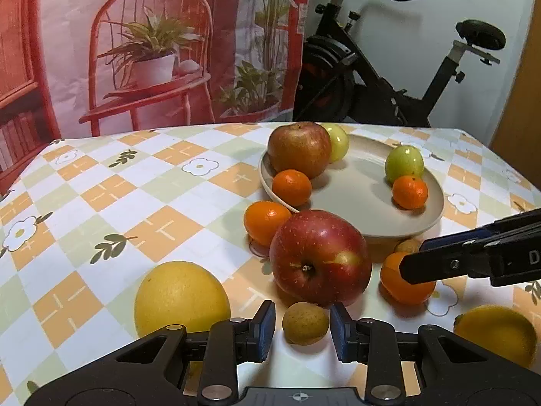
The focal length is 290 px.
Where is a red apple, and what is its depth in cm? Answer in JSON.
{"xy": [320, 262], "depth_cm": 16.5}
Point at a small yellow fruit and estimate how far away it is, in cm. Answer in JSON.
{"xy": [177, 291], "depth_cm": 13.3}
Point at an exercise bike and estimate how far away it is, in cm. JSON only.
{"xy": [329, 93], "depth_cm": 123.8}
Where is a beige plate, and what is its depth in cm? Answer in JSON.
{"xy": [352, 189], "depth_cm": 30.3}
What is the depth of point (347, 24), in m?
1.004
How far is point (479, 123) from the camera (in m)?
1.142
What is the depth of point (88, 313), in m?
0.166
